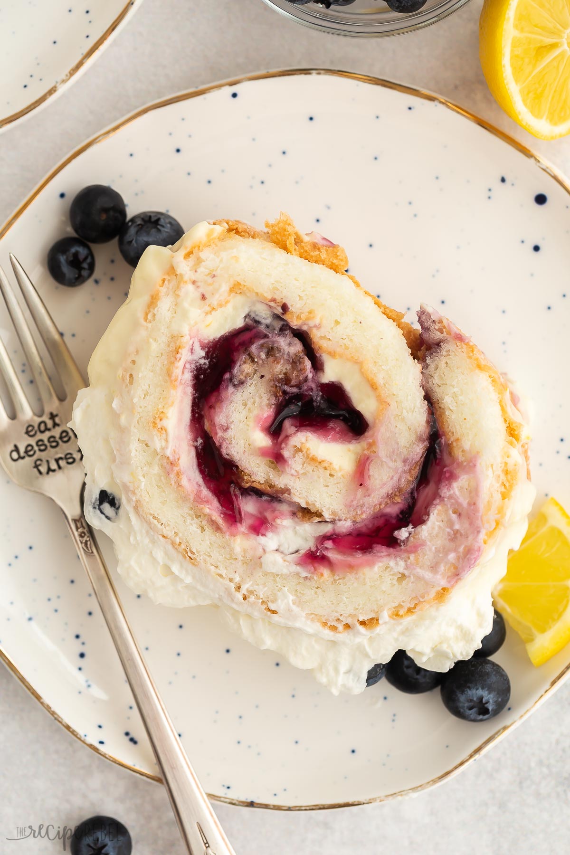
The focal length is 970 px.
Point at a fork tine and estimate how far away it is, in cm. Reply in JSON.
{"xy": [49, 333], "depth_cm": 23.2}
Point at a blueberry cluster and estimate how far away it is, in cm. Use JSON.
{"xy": [460, 682], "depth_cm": 23.6}
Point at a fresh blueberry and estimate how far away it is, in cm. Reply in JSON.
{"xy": [476, 690], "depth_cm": 23.5}
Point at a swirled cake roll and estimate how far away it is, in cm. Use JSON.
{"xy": [303, 454], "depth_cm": 20.9}
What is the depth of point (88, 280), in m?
0.237
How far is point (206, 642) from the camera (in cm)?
24.3
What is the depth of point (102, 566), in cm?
23.5
